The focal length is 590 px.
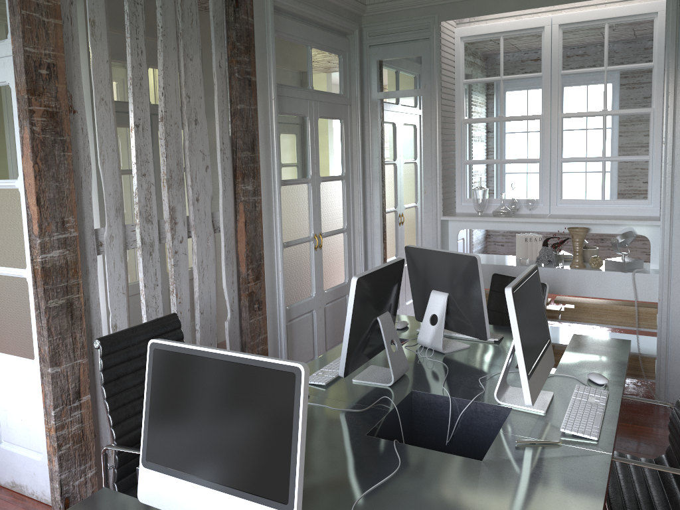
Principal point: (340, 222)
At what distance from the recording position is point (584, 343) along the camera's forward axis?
2.89 meters

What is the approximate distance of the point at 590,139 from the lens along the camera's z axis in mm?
4288

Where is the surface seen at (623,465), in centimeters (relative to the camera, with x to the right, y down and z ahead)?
(111, 95, 230)

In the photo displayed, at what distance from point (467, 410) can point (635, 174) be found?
8.87 feet

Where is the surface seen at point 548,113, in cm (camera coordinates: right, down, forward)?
(155, -81, 438)

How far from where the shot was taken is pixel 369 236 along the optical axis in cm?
481

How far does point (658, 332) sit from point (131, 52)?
3.61 metres

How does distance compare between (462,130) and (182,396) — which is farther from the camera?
(462,130)

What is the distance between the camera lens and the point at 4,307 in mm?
2949

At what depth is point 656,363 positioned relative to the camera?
3910 millimetres

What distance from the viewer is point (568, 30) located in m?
4.28

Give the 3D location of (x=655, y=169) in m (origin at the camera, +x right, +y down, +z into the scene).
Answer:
(2.19, -0.36, 4.08)

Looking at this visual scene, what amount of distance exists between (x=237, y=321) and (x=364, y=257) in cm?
161

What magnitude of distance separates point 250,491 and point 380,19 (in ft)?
12.9

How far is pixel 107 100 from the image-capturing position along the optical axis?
8.56 feet

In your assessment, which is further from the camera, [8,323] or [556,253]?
[556,253]

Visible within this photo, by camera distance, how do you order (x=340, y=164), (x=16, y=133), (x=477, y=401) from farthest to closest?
(x=340, y=164) > (x=16, y=133) > (x=477, y=401)

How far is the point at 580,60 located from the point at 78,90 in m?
3.42

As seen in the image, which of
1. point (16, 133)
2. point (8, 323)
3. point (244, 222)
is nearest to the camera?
point (16, 133)

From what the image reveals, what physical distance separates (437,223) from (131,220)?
9.96 feet

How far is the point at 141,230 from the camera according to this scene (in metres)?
2.79

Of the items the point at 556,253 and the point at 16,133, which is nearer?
the point at 16,133

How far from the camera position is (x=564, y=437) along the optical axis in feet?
6.38
